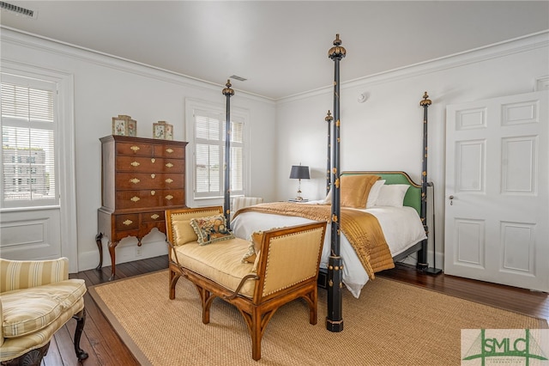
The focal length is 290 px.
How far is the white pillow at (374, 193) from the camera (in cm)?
389.5
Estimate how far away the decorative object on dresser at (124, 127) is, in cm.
371.5
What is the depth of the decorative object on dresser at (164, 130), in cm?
410.2
